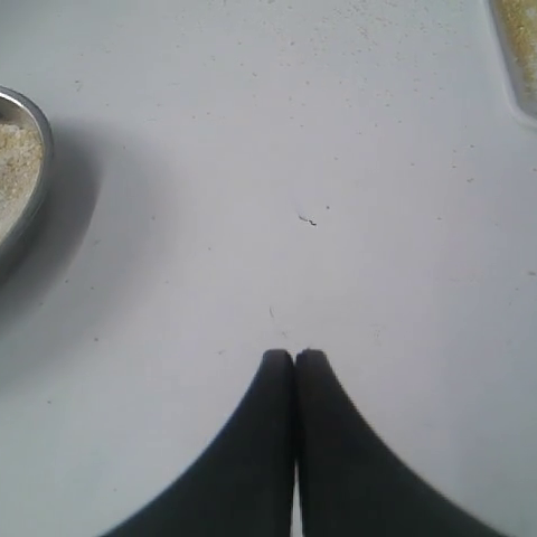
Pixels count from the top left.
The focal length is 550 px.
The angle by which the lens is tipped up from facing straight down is 35°.
